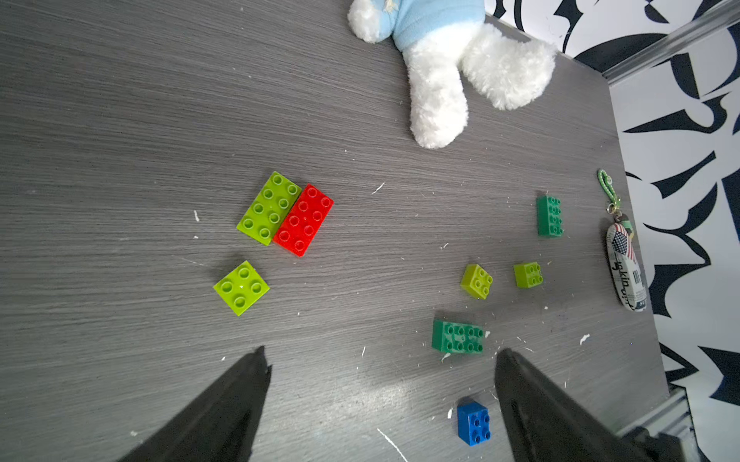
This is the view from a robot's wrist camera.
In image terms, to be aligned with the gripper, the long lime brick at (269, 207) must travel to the right.
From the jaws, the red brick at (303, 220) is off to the left as seen in the photo.
